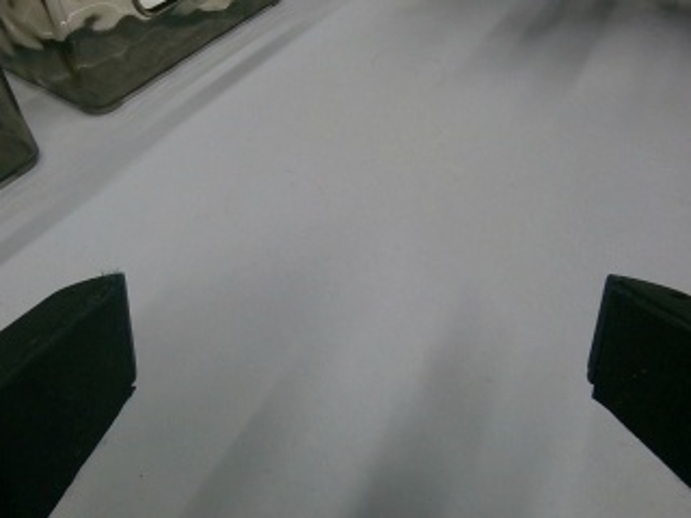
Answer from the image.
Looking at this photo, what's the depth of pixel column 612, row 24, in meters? About 0.307 meters.
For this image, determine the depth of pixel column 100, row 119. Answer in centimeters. Estimated at 20.2 centimeters.
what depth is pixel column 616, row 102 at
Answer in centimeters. The depth is 25.4 centimeters.
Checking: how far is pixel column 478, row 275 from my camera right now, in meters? I'd say 0.174 meters.
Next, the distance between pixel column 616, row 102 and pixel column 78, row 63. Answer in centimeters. ~26.1 centimeters
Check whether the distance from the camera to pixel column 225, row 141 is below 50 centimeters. yes
